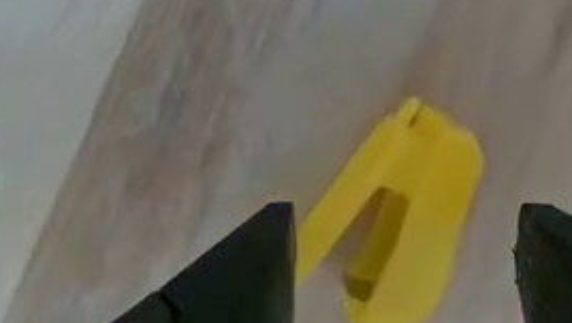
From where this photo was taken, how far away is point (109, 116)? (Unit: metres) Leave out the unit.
0.121
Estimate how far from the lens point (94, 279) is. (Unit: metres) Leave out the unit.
0.129
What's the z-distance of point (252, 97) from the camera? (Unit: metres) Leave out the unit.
0.121
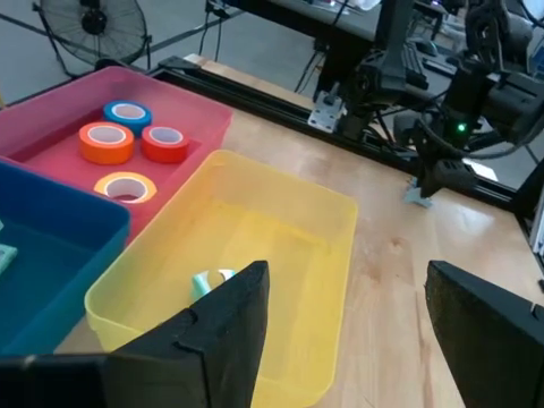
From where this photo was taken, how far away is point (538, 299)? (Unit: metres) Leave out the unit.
0.481
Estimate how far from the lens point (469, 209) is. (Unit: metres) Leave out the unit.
0.628
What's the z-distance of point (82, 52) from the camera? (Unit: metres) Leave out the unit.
2.375
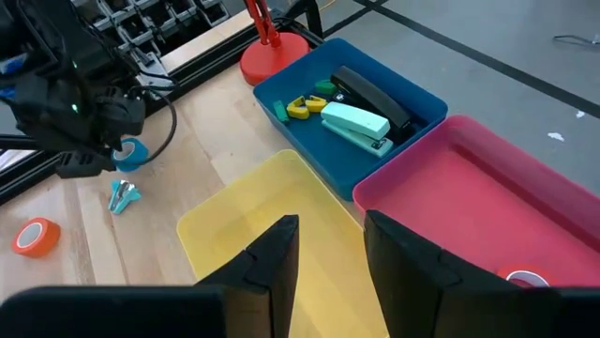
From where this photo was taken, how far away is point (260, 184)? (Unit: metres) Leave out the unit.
0.433
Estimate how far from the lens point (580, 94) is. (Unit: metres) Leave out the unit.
1.376
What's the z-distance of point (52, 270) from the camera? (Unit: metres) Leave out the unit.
0.475
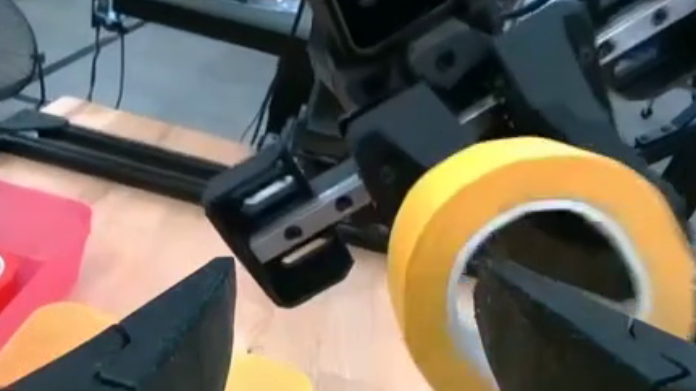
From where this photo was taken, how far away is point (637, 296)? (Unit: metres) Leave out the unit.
0.112
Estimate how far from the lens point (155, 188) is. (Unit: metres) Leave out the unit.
0.573
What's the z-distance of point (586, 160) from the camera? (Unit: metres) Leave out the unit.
0.102
